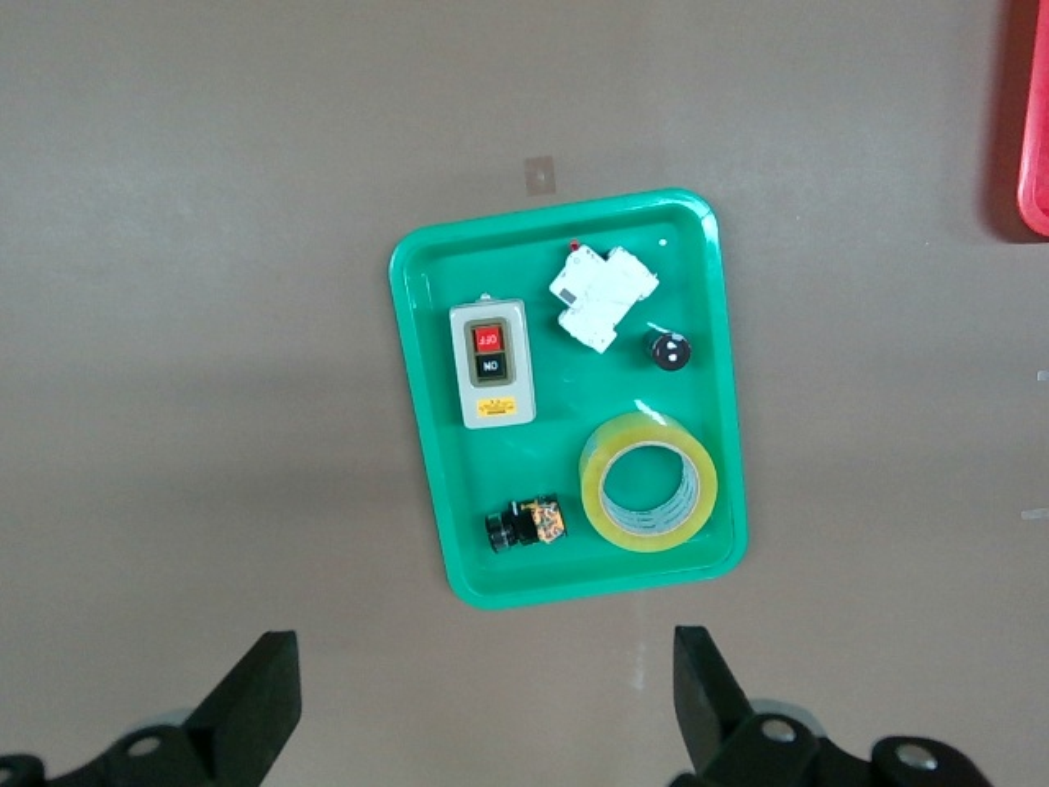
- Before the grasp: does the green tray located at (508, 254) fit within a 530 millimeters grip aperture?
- Yes
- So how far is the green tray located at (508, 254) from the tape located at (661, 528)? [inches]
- About 10 inches
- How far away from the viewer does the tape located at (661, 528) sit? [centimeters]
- About 53 centimeters
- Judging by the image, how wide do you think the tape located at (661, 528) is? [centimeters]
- About 11 centimeters
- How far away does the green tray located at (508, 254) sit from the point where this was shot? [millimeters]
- About 523 millimeters
